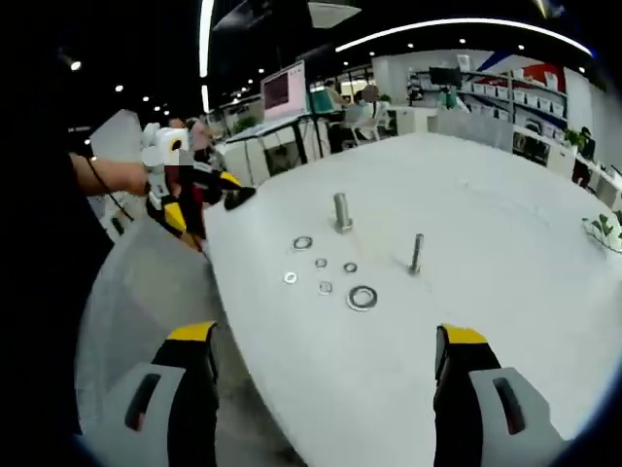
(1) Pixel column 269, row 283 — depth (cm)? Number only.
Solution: 28.7
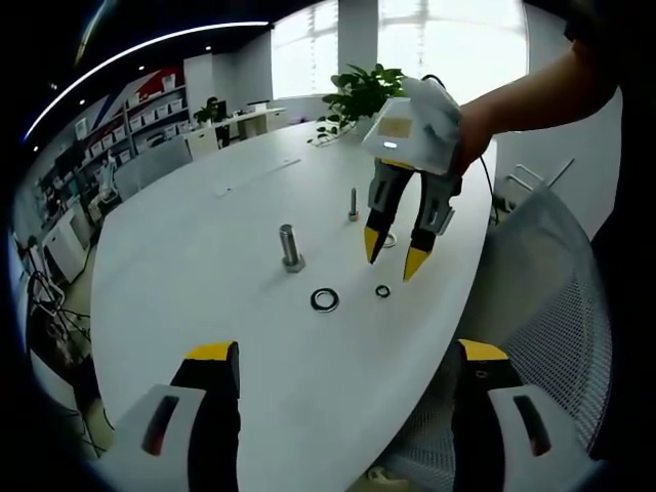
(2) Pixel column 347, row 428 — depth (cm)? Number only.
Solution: 14.6
